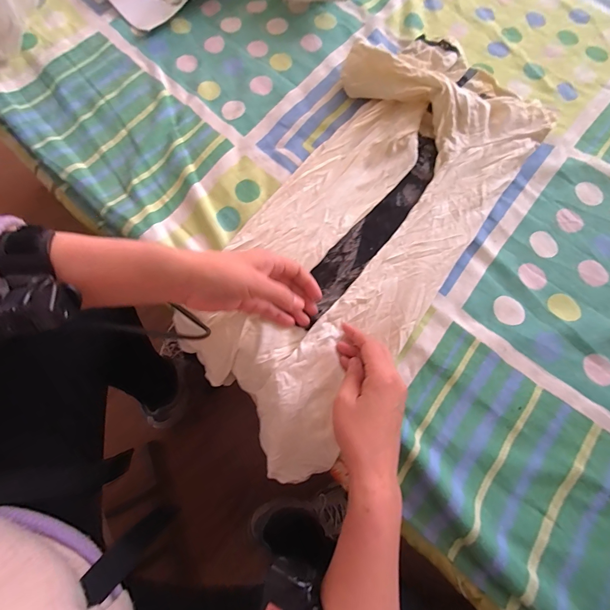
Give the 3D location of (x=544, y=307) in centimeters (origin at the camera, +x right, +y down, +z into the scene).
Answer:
(28.0, 0.3, 39.5)

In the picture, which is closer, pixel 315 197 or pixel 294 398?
pixel 294 398

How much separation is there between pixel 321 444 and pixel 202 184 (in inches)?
13.88

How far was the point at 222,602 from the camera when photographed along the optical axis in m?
0.42

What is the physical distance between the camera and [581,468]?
339 mm

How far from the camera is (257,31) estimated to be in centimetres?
54.1

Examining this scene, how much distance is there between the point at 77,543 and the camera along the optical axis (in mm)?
351

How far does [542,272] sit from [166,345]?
0.71m

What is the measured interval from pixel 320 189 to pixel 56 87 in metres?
0.43

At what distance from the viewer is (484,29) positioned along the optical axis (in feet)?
1.79

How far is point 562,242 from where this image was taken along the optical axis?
0.42 m

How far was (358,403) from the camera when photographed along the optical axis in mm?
289

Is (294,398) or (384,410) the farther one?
(294,398)

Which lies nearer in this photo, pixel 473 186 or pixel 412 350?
pixel 412 350

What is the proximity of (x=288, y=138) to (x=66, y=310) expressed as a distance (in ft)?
1.16

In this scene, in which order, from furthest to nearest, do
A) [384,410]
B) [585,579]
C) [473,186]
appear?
[473,186]
[585,579]
[384,410]

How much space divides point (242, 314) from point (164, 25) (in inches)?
19.73

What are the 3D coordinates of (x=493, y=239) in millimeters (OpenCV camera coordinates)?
(237, -82, 423)

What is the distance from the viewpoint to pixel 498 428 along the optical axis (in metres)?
0.35

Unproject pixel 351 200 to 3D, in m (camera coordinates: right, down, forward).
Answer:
(0.059, -0.132, 0.430)

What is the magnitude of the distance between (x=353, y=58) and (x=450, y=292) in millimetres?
344

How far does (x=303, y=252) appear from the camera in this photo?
1.336ft

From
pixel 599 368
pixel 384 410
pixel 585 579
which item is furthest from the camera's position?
pixel 599 368
